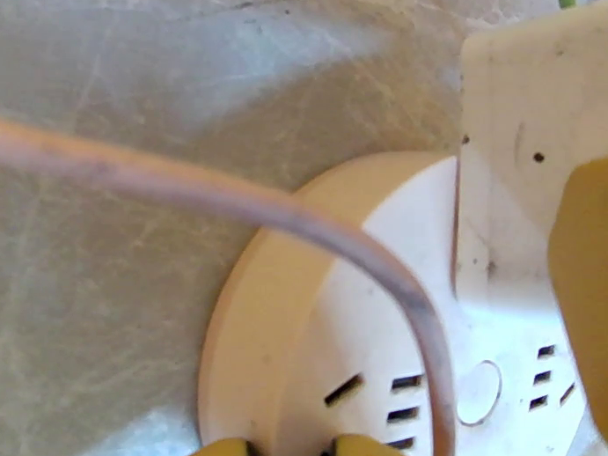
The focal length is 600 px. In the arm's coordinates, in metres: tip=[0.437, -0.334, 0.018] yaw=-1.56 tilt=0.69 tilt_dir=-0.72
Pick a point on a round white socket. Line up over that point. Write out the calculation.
Round white socket: at (327, 286)
Going straight down, the gripper lands at: (243, 430)
Offset right in the picture ~ 0.009 m
Offset up in the picture ~ 0.027 m
Picture right, in the arm's axes = (cos(yaw), sin(yaw)) = (cos(-1.56), sin(-1.56)) = (0.011, -1.000)
Picture up, in the arm's axes = (-sin(yaw), cos(yaw)) = (1.000, 0.011)
Move = offset right * picture right + offset up * picture up = 0.009 * (0.011, -1.000) + 0.027 * (1.000, 0.011) = (0.027, -0.009) m
New position = tip + move = (0.437, -0.334) + (0.027, -0.009) = (0.464, -0.343) m
Length of the move = sqrt(0.027**2 + (-0.009)**2) = 0.028 m
Lined up before the move (within 0.02 m)? 0.028 >= 0.02, so no
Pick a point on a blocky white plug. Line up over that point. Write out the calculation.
Blocky white plug: at (598, 84)
Going straight down, the gripper lands at: (243, 430)
Offset right in the picture ~ 0.034 m
Offset up in the picture ~ 0.057 m
Picture right, in the arm's axes = (cos(yaw), sin(yaw)) = (cos(-1.56), sin(-1.56)) = (0.011, -1.000)
Picture up, in the arm's axes = (-sin(yaw), cos(yaw)) = (1.000, 0.011)
Move = offset right * picture right + offset up * picture up = 0.034 * (0.011, -1.000) + 0.057 * (1.000, 0.011) = (0.057, -0.033) m
New position = tip + move = (0.437, -0.334) + (0.057, -0.033) = (0.494, -0.367) m
Length of the move = sqrt(0.057**2 + (-0.033)**2) = 0.066 m
Lined up before the move (within 0.02 m)? 0.066 >= 0.02, so no
